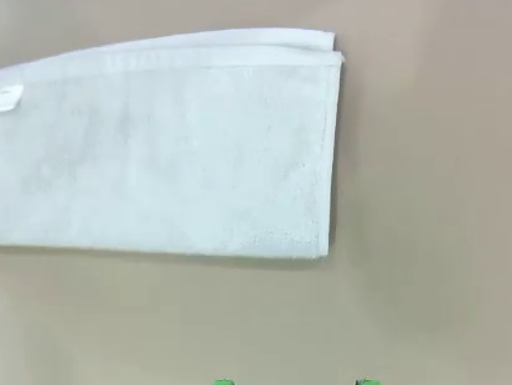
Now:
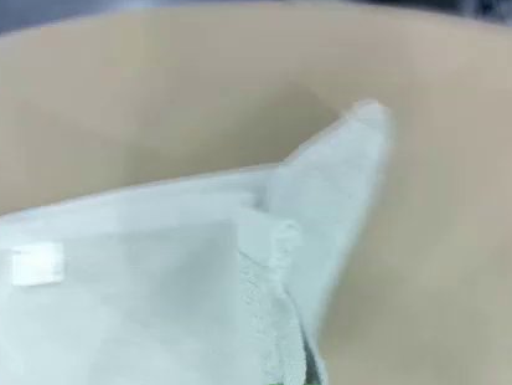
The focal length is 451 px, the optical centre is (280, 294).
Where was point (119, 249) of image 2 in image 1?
[68, 89]
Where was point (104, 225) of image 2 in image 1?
[61, 70]
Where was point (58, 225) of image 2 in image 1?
[32, 70]
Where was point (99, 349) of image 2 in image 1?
[39, 170]
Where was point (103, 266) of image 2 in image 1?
[54, 102]
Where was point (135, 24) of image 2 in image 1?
out of view
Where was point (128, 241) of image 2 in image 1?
[74, 83]
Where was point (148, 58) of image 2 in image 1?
out of view
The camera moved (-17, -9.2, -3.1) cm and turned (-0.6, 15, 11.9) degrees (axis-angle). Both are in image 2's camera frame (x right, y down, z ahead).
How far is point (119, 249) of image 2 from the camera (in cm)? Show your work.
Match in image 1: (68, 89)
Lens distortion: too large to triangulate
Estimated depth ≈ 27.9 cm
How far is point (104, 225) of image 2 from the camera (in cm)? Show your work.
Match in image 1: (61, 70)
Lens distortion: too large to triangulate
Estimated depth ≈ 27.3 cm
